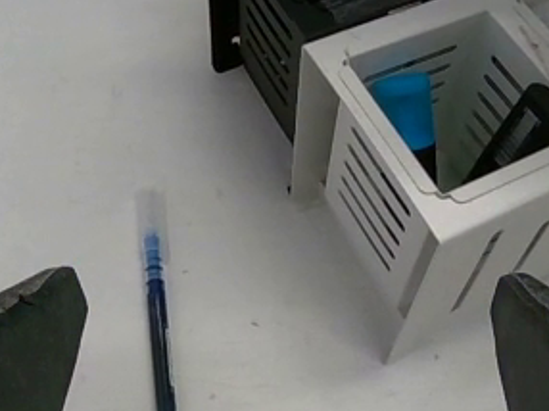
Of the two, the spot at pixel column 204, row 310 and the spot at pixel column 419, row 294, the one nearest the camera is the spot at pixel column 419, row 294.
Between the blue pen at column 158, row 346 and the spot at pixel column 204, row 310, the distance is 3.1 cm.
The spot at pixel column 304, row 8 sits 33.0 cm from the camera.
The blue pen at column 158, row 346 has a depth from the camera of 37.7 cm.
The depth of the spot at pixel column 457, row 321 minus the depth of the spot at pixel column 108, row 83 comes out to -7.5 cm.
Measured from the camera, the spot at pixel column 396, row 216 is 32.0 cm away.
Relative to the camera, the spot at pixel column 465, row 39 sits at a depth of 34.1 cm.
